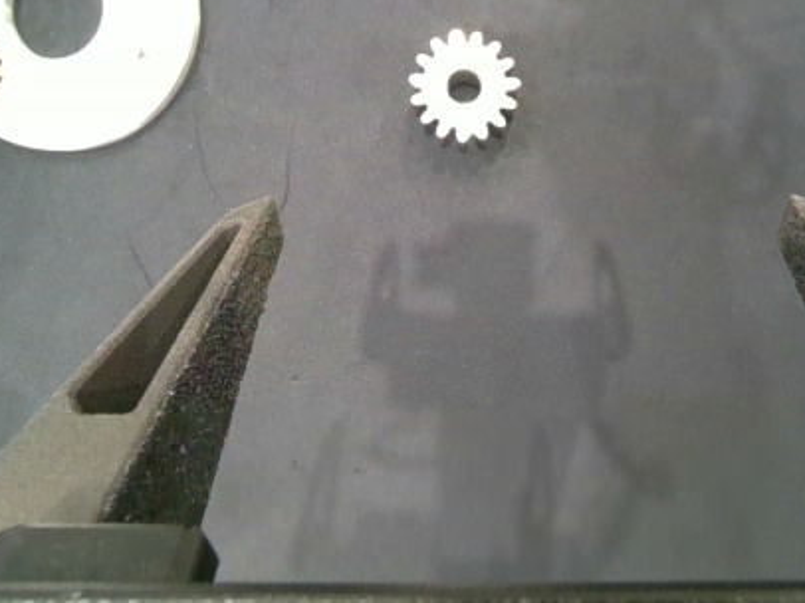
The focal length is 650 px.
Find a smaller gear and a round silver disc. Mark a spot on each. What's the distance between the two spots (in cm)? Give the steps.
Smaller gear: pixel (464, 84), depth: about 30.6 cm
Round silver disc: pixel (76, 100), depth: about 31.3 cm
Difference across the image: about 19.0 cm
Depth difference = 31.3 - 30.6 = 0.7 cm
Distance = sqrt(difference across the image^2 + depth difference^2) = sqrt(19.0^2 + 0.7^2) = 19.0 cm
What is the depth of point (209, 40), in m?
0.319
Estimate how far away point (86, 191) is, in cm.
32.3
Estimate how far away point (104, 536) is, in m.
0.062
